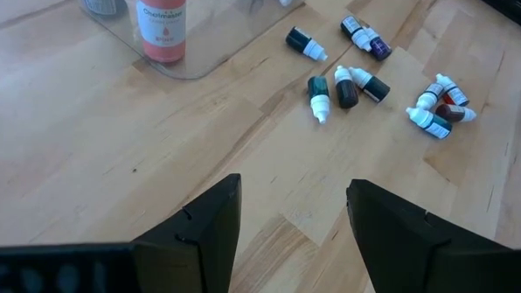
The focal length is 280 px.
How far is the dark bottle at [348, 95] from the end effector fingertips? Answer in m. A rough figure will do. 0.19
